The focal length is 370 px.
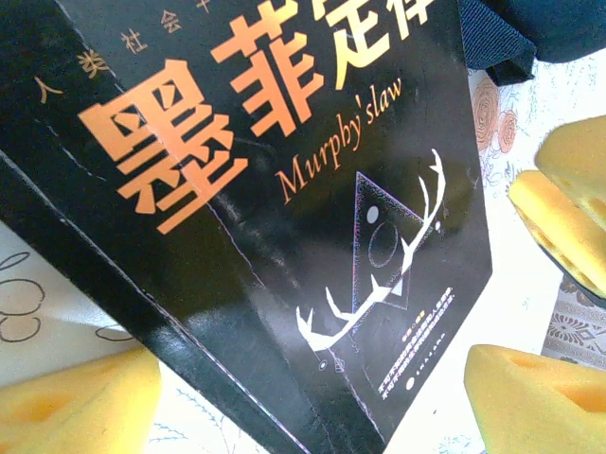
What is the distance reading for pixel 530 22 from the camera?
0.143 meters

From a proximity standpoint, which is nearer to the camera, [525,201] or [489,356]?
[489,356]

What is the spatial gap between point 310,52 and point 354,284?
0.072m

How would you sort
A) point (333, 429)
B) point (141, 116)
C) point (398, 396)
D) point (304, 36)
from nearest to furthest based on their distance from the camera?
point (141, 116) → point (304, 36) → point (333, 429) → point (398, 396)

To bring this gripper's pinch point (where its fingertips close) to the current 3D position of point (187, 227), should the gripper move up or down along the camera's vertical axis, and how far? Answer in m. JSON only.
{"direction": "up", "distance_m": 0.034}

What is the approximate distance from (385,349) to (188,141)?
11.5 cm

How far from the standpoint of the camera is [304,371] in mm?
116

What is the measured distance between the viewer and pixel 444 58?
5.21 inches

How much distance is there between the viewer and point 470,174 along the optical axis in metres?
0.167

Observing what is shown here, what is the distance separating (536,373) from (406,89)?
0.090 metres

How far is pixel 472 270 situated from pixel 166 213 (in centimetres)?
16.7

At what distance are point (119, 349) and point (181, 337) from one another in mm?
17

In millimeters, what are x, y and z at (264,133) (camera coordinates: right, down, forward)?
(-10, -22, 86)

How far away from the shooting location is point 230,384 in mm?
97

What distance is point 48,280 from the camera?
0.074 m

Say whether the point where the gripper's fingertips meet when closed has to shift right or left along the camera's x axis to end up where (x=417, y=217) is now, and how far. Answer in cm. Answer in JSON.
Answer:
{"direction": "right", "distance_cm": 4.1}

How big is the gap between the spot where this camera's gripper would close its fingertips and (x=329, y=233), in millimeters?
37

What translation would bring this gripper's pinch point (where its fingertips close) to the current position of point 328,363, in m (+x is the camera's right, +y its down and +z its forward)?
(0.005, 0.011, 0.029)

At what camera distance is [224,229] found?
0.084 metres

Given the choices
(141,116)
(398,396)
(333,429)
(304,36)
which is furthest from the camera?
(398,396)

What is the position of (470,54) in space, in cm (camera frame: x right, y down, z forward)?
(7.1, -7.5, 15.8)

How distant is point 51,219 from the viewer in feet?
0.203

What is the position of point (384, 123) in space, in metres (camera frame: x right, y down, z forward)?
(0.025, -0.033, 0.117)

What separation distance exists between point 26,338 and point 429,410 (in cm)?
23.0

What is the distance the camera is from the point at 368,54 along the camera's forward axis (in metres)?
0.105

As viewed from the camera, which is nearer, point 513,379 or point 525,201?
point 513,379
